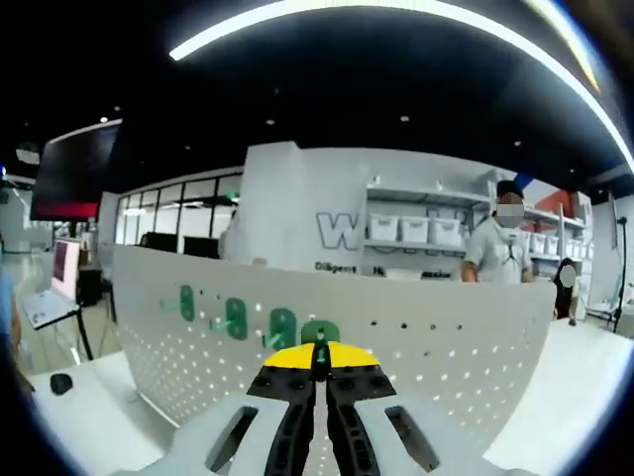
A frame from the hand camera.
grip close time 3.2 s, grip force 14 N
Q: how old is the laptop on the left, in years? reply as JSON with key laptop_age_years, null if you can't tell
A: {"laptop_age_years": null}
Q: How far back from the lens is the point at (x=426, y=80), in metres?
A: 1.37 meters
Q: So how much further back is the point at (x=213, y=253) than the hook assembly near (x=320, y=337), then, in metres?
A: 2.80 meters
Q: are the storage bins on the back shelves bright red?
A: No, they're white.
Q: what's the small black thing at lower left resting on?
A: It's resting on a white surface.
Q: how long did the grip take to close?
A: The grip took 3.2 s to close.
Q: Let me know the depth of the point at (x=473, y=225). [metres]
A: 2.25 meters
